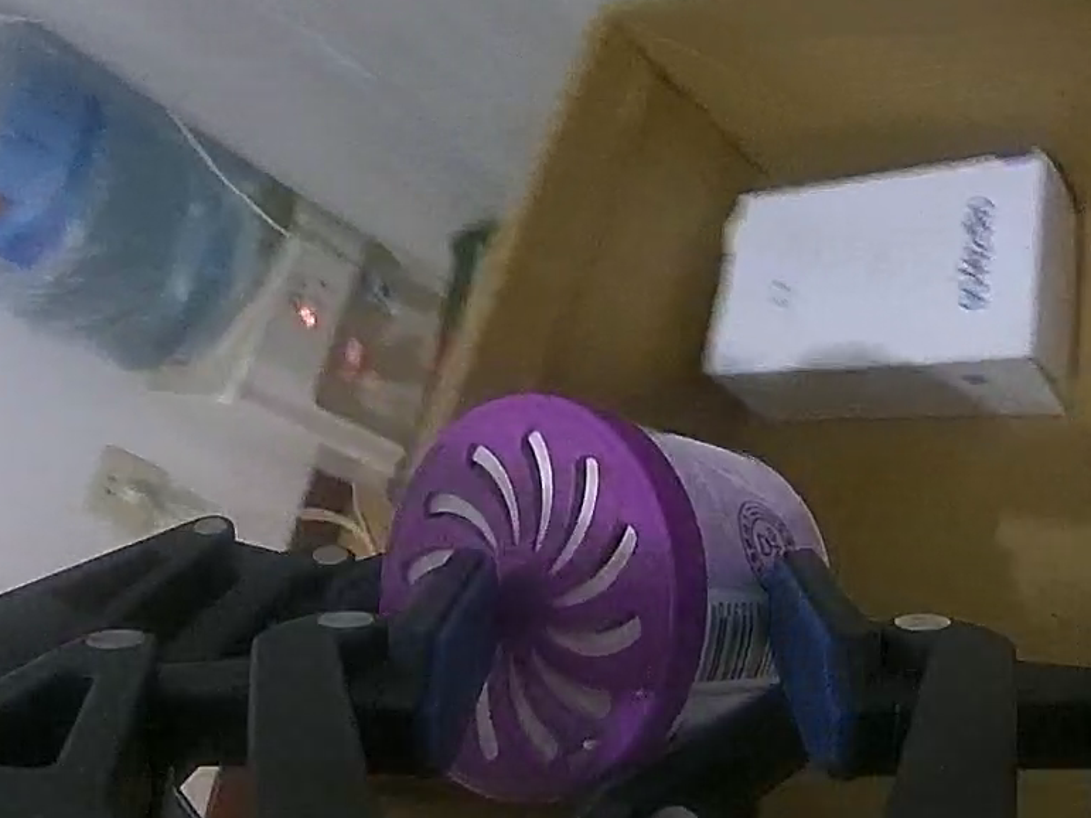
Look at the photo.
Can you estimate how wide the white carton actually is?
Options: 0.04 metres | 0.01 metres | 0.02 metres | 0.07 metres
0.07 metres
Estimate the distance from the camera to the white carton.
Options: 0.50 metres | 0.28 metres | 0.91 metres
0.28 metres
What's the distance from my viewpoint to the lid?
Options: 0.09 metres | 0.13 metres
0.13 metres
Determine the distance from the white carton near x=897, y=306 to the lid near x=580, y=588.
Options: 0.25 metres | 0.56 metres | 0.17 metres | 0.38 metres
0.17 metres
